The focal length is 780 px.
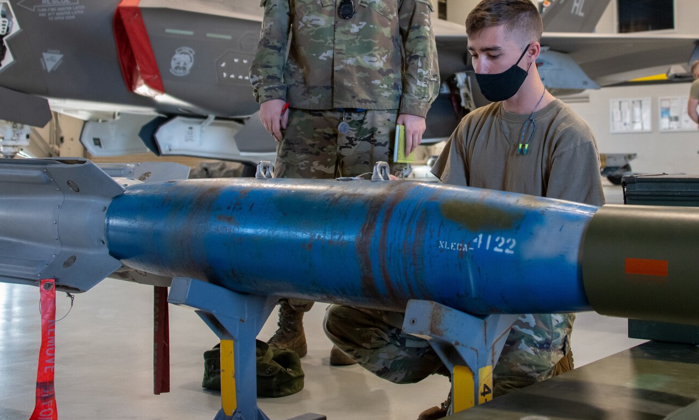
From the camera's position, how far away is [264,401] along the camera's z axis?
277 centimetres

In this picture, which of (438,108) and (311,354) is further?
(438,108)

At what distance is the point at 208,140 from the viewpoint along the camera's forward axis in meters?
8.32

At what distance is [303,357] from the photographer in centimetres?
338

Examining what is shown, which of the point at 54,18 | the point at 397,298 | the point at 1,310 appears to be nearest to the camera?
the point at 397,298

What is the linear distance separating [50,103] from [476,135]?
573 centimetres

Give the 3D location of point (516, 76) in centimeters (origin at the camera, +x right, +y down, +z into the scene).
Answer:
(48, -38, 217)

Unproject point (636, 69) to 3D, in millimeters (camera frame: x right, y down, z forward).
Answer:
(3741, -1835, 9909)

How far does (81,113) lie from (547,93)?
7.25m

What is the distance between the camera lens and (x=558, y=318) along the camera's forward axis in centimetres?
208

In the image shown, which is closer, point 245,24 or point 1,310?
point 1,310

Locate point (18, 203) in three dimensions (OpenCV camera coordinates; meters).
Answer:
(-1.08, -0.02, 2.58)

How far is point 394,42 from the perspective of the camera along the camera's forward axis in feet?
10.2

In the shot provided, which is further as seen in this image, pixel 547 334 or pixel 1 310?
pixel 1 310

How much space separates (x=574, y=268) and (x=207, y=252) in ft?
3.15

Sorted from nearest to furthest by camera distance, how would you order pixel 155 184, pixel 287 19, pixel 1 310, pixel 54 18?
pixel 155 184
pixel 287 19
pixel 1 310
pixel 54 18

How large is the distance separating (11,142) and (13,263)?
5299 millimetres

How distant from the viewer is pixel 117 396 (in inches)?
109

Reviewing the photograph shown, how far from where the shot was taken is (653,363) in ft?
6.11

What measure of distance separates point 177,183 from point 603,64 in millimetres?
8552

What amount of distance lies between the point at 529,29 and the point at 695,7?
16825 millimetres

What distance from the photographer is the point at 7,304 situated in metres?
4.59

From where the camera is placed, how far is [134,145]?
8.91 metres
